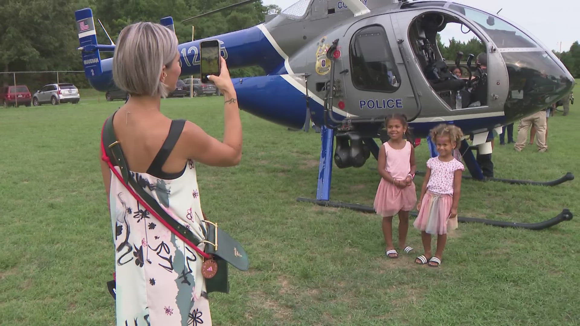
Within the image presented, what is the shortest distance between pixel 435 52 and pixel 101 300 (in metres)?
5.17

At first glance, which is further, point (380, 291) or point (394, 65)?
point (394, 65)

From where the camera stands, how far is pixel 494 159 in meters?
8.54

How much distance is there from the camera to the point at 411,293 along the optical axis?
3.47 m

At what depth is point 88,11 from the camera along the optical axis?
8.48 m

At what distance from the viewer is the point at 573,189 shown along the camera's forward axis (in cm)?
625

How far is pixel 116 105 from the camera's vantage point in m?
24.7

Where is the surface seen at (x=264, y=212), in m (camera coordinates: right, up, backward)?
(-0.31, -0.61, -5.43)

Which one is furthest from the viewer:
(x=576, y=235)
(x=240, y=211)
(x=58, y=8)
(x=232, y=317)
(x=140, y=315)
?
(x=58, y=8)

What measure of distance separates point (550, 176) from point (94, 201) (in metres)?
6.88

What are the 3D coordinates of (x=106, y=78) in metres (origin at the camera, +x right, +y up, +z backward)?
(-3.45, 1.59, -8.36)

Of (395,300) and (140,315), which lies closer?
(140,315)

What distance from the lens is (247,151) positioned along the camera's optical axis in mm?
9695

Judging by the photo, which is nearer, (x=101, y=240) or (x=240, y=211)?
(x=101, y=240)

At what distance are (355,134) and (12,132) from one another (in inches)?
431

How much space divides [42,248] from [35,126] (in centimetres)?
1090

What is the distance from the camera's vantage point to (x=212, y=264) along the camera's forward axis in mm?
1716

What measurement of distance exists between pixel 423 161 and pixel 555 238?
4.07 metres

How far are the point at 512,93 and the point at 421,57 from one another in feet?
3.78

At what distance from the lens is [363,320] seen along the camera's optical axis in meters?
3.10

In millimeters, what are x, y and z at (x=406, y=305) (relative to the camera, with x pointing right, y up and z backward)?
(854, -1050, -3275)

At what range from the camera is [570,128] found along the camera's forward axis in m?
12.6

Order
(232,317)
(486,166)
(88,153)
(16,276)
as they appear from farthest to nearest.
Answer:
(88,153), (486,166), (16,276), (232,317)
